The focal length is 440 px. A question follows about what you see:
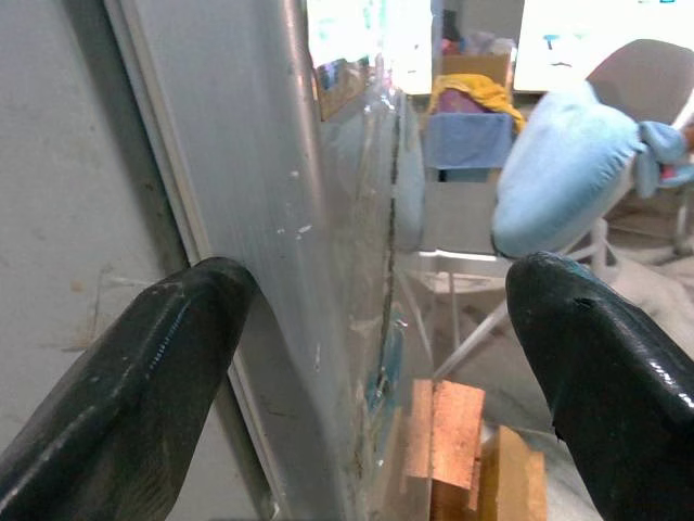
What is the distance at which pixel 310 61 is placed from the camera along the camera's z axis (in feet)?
0.255

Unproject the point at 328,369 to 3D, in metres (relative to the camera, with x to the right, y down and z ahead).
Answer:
(-0.005, 0.027, 0.108)

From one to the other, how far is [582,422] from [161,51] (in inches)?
3.75

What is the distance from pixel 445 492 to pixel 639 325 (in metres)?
0.740

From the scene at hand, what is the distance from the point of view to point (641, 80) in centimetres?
79.2

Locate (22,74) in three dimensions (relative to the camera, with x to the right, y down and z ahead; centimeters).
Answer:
(-5.7, -3.2, 7.6)

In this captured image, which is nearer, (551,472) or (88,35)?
(88,35)

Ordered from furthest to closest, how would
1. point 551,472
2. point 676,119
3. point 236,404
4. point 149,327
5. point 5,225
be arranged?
point 551,472 > point 676,119 > point 236,404 > point 5,225 > point 149,327

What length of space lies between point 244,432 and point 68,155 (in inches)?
3.32

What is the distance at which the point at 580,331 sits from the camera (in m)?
0.072

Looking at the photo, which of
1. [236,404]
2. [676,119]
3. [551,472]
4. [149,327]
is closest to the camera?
[149,327]

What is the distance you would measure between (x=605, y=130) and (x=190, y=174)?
2.548 feet

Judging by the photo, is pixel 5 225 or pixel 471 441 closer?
pixel 5 225

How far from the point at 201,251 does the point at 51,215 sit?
0.098 feet

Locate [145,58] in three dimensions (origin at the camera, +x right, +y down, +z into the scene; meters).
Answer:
(-0.036, -0.036, 0.077)

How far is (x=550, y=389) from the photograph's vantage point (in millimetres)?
82

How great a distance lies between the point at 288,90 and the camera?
77 mm

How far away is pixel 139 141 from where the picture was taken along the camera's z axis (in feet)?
0.283

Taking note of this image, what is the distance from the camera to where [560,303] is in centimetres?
7.9

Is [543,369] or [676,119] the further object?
[676,119]

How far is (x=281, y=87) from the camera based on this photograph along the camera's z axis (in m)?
0.076

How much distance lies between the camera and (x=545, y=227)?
2.423ft
